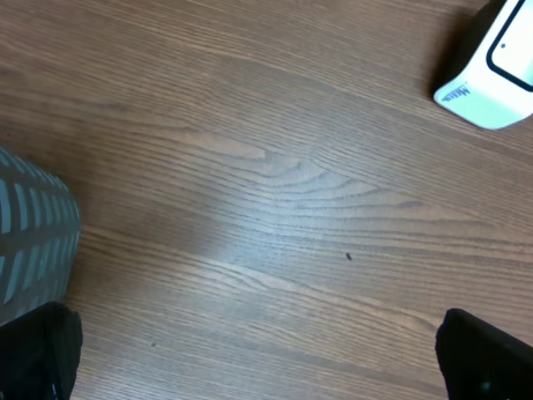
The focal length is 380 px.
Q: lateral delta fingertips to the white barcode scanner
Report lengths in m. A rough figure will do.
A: Right 0.26 m.
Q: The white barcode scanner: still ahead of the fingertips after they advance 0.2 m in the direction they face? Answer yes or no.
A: Yes.
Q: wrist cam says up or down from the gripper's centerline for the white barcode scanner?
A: Up.
